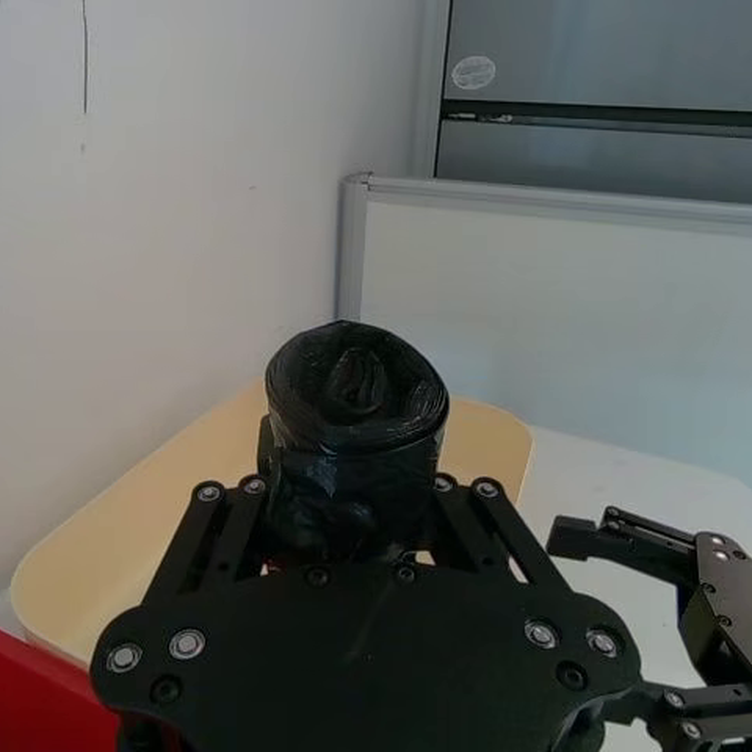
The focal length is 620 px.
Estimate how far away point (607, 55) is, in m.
0.926
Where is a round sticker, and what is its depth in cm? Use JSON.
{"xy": [475, 69], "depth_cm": 100.1}
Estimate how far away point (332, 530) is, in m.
0.148
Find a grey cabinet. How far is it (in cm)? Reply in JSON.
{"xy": [650, 135], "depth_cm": 93.3}
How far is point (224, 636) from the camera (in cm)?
12.3
